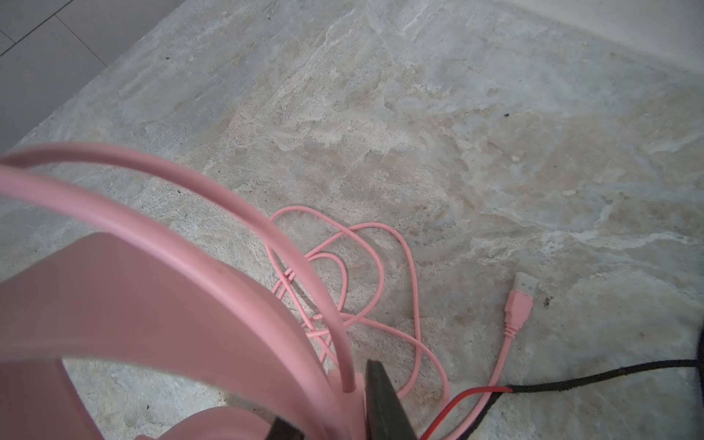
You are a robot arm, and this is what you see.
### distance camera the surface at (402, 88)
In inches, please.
11.2 inches.

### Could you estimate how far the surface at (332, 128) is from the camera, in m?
0.279 meters.

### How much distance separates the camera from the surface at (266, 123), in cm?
29.1 centimeters.

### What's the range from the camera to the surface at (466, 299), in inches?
8.3 inches.

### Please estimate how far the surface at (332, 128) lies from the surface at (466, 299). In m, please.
0.213 meters.

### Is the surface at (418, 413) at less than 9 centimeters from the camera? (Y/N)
N.

